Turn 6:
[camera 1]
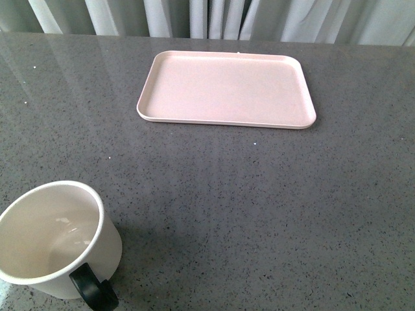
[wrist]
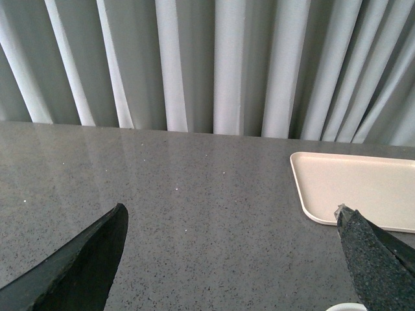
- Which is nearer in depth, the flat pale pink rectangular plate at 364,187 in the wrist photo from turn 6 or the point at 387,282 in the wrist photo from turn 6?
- the point at 387,282 in the wrist photo from turn 6
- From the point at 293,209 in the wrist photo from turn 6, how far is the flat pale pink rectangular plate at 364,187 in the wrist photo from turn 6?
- 6.8 in
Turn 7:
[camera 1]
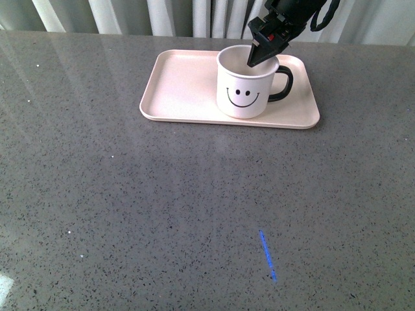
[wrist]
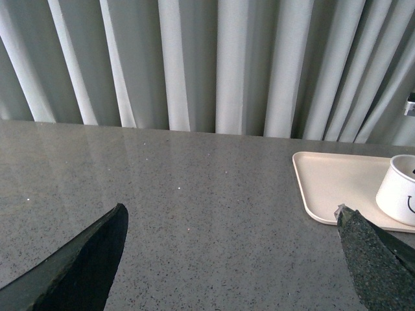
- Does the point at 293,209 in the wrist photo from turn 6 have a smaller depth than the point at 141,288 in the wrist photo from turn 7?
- nope
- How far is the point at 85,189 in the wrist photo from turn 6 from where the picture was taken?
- 19.6 in
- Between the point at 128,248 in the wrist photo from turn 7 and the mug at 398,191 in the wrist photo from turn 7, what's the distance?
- 16.4 in
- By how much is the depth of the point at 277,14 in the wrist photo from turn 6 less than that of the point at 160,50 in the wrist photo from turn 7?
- 4.0 in
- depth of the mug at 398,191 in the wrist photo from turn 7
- 15.5 in
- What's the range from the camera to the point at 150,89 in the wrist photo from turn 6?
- 27.5 in
